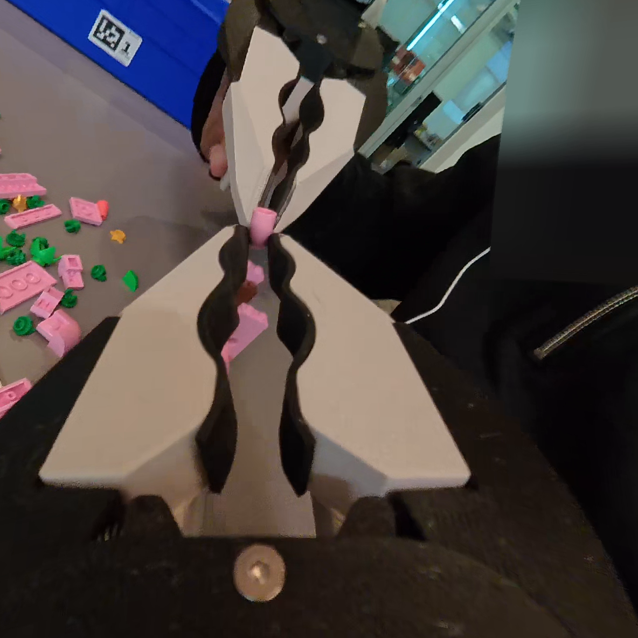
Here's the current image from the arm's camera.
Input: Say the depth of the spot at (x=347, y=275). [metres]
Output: Around 0.437 metres.
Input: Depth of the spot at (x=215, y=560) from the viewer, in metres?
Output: Around 0.053 metres.
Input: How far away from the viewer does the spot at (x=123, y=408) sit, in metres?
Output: Around 0.072 metres.
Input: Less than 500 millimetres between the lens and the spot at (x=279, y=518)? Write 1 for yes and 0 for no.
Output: 1
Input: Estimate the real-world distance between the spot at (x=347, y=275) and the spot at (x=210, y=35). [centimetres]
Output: Around 25.9 centimetres.
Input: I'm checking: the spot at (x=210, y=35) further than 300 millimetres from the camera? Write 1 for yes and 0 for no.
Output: 1
